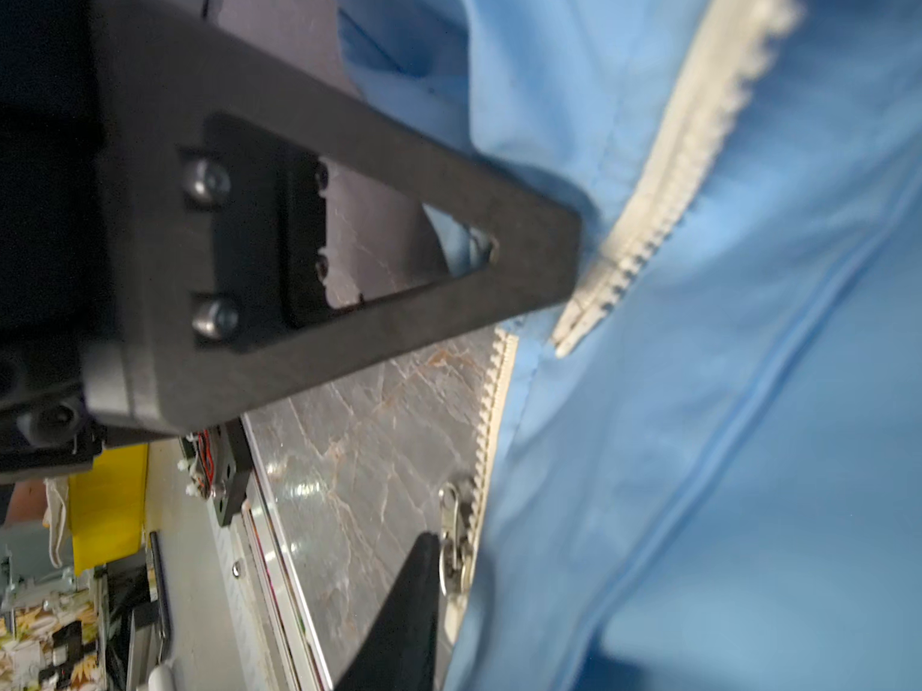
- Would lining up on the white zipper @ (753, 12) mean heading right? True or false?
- True
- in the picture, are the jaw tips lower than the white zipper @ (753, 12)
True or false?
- True
